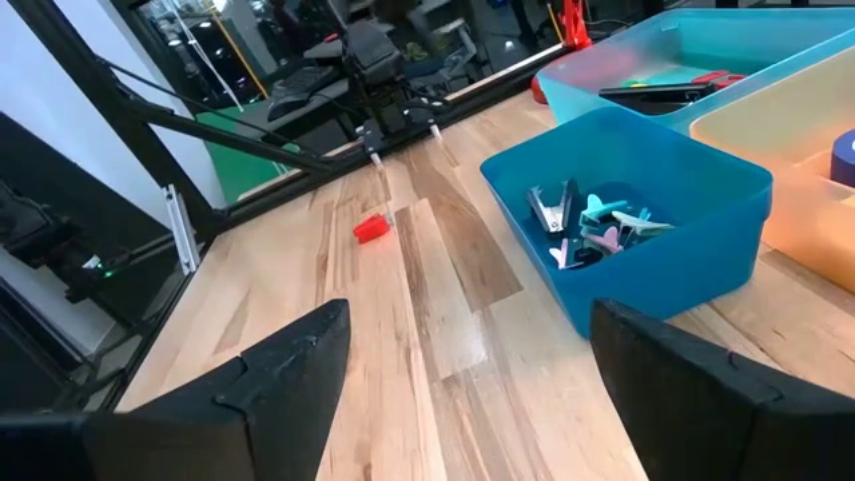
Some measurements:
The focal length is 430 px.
Compared with the fingertips, the blue bin @ (609, 147) sits off to the side by 6 inches to the right.
Depth-wise, along the approach, the blue bin @ (609, 147) lies in front of the fingers by 11 inches.
